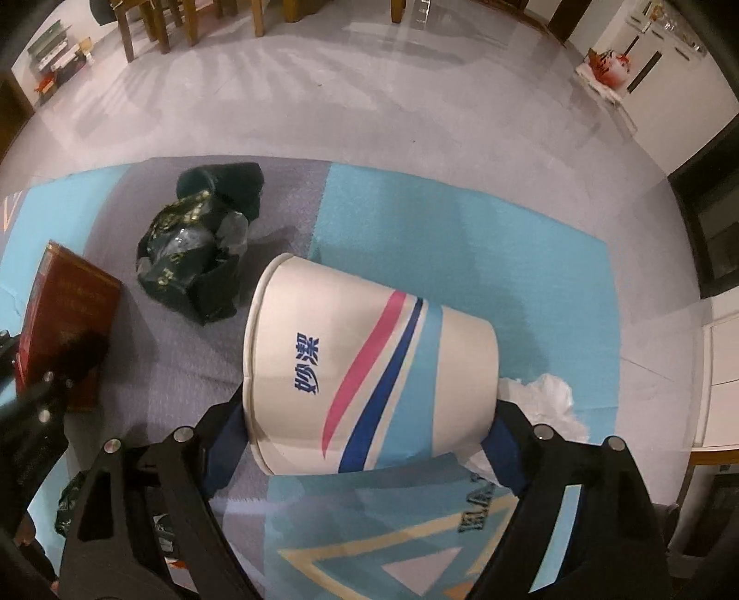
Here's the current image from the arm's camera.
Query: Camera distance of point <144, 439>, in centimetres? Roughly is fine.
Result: 11 centimetres.
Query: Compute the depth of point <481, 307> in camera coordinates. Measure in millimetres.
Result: 149 millimetres.
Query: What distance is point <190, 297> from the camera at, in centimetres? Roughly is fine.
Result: 10 centimetres.
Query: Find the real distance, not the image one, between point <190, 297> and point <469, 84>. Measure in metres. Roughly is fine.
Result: 1.03 metres.
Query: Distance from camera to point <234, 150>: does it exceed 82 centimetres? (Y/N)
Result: N.
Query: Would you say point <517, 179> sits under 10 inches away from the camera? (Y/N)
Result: N.
